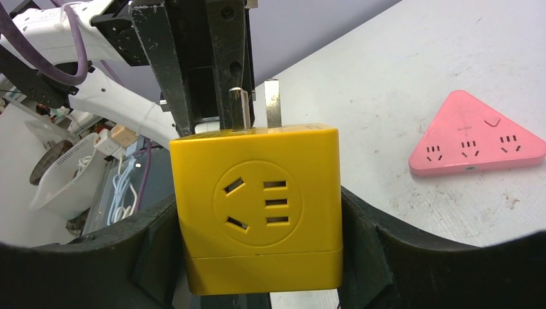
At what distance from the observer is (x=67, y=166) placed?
1.266 metres

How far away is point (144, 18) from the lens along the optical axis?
0.522 ft

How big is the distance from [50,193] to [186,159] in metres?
1.468

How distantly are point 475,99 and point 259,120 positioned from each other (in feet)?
1.426

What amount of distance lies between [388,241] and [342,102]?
0.532m

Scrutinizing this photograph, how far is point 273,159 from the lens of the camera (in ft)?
0.304

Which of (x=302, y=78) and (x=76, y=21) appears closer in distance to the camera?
(x=76, y=21)

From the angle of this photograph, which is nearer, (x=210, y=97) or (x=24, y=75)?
(x=210, y=97)

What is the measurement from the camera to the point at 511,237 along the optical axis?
0.321 m

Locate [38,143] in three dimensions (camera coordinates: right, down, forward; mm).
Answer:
(-2007, -94, 2387)

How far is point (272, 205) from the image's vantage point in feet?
0.311

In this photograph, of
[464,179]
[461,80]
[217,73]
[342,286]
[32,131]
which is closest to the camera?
[342,286]

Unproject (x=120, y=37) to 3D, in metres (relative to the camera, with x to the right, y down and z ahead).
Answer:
(-0.153, -0.118, 0.280)

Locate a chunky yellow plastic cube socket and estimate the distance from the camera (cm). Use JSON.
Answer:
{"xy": [258, 219], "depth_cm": 9.4}

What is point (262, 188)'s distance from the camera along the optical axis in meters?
0.093

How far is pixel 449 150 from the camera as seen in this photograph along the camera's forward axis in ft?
1.242

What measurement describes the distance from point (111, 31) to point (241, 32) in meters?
0.187

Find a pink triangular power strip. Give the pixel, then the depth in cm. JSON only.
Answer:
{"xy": [477, 145], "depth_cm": 36.3}

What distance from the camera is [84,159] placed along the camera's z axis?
1199 millimetres
